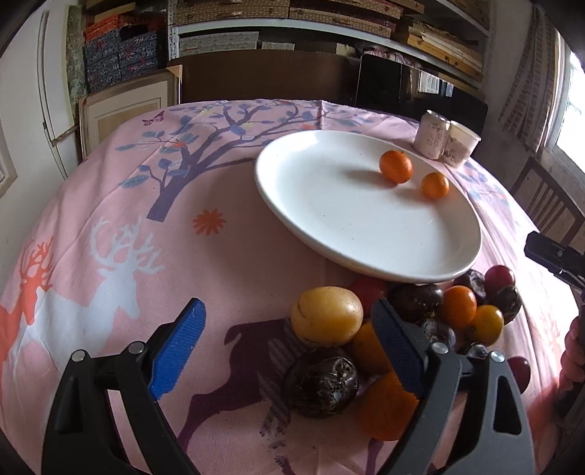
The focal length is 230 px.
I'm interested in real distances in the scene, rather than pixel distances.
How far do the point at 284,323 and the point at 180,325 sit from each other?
78mm

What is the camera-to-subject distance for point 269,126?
1.259 feet

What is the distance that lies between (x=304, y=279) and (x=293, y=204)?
0.250 feet

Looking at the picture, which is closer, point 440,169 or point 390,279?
point 390,279

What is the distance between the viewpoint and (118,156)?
0.897ft

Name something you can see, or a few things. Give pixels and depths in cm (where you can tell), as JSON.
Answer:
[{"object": "white plate", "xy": [328, 225], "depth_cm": 20.2}, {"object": "yellow fruit", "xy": [326, 316], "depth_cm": 11.6}, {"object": "wooden chair", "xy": [544, 203]}]

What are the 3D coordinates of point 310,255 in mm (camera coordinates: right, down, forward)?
(15, 15, 188)

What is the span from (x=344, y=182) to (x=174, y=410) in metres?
0.27

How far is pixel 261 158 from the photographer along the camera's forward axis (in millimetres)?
218

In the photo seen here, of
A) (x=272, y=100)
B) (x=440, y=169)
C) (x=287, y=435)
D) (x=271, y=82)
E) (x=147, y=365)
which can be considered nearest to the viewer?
(x=147, y=365)

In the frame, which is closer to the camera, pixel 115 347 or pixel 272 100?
pixel 115 347

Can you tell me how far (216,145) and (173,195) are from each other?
0.12m

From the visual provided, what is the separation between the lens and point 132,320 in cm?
12.9

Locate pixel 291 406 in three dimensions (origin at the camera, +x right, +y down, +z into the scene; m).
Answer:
(0.000, 0.090, 0.098)

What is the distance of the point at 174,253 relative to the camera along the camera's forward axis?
17.6 cm

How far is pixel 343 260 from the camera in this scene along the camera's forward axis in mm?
142

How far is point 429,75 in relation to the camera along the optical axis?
2.719 ft

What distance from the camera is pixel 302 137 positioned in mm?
281
